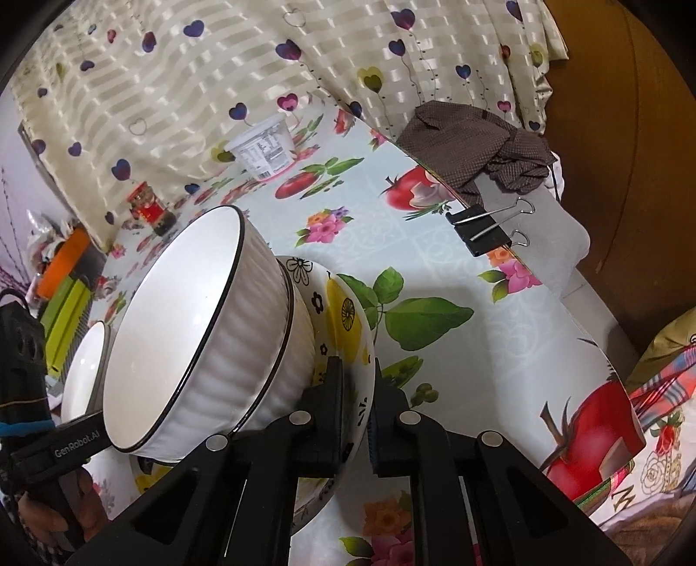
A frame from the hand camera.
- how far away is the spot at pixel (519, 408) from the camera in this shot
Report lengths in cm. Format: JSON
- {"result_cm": 9.8}
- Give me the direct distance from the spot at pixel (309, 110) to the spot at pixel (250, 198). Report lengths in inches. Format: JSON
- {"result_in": 12.7}
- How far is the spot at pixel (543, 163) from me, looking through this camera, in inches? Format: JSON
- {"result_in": 16.1}
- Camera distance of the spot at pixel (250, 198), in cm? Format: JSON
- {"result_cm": 38.7}
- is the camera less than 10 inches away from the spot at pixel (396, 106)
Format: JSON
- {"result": false}
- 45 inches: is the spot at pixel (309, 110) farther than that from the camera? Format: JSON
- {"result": false}
